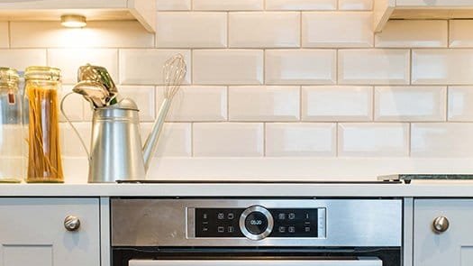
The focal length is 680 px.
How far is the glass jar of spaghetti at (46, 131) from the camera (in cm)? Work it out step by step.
Opposite edges: (42, 66), (45, 183)
Real span ~ 31.5 cm
Span in the image = sqrt((45 - 42)**2 + (183 - 66)**2) = 117 px
Depth = focal length * real span / span in the image = 680 * 31.5 / 117 = 183.1 cm
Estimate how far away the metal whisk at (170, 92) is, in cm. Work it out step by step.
Opposite edges: (179, 54), (147, 170)
Real span ~ 36.2 cm
Span in the image = sqrt((179 - 147)**2 + (170 - 54)**2) = 120 px
Depth = focal length * real span / span in the image = 680 * 36.2 / 120 = 205.1 cm
